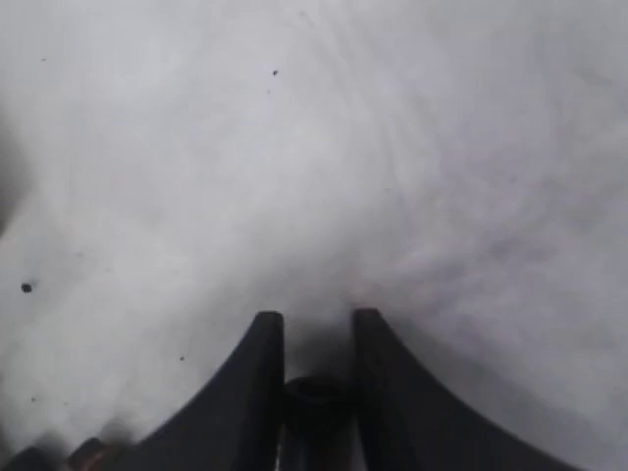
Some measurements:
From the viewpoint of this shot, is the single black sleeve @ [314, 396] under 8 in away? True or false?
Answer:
true
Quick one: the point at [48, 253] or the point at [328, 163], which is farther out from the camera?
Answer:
the point at [48, 253]
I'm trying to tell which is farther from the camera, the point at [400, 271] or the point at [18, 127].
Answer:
the point at [18, 127]
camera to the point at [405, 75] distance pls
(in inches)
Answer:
4.8 in
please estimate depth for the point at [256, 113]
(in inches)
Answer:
5.2 in
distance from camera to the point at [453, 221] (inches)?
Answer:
4.7 in
